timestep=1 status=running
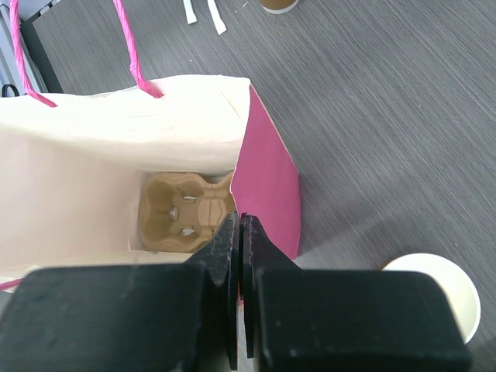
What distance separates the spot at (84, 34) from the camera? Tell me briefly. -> About 52.7 centimeters from the camera.
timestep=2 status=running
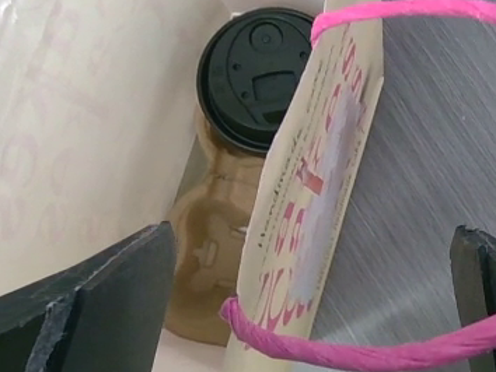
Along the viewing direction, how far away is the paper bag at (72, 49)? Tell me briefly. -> Depth: 25.3 centimeters.
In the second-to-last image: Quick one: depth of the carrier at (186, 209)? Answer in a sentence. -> The camera is 40.6 centimeters from the carrier at (186, 209).
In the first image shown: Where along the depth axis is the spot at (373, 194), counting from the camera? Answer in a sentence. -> The depth is 38.1 centimeters.
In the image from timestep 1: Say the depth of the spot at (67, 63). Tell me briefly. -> Looks like 52.7 centimeters.
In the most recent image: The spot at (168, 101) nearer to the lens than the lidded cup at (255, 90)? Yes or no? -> no
